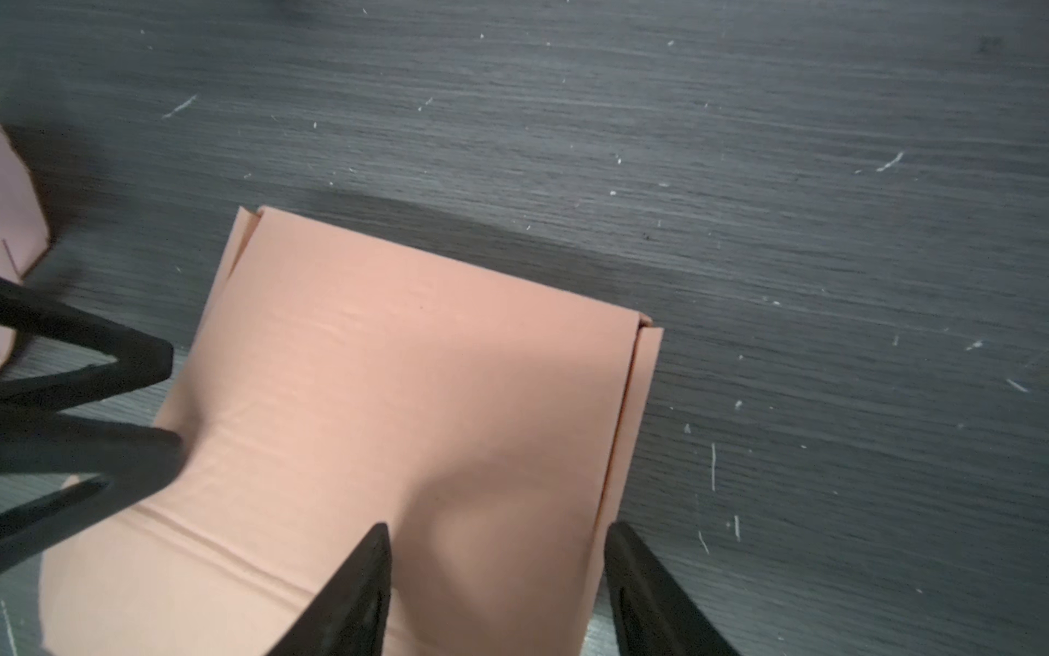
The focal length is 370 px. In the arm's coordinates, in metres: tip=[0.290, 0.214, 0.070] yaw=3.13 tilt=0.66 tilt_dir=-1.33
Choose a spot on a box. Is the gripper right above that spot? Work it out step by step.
Box: at (399, 386)
Where the gripper would land: (499, 535)
Gap right in the image ≈ -0.031 m
Gap up in the image ≈ 0.038 m
Image right, in the arm's axes = (cos(yaw), sin(yaw)) = (cos(3.13), sin(3.13)) = (-1.000, 0.012)
Image up, in the arm's axes = (-sin(yaw), cos(yaw)) = (-0.012, -1.000)
Move = gap right * image right + gap up * image up = -0.031 * (-1.000, 0.012) + 0.038 * (-0.012, -1.000) = (0.031, -0.038) m
New position = tip + move = (0.290, 0.214) + (0.031, -0.038) = (0.321, 0.176) m
Distance to move = sqrt(0.031^2 + (-0.038)^2) = 0.049 m
Lined up (within 0.02 m)? 0.049 >= 0.02, so no
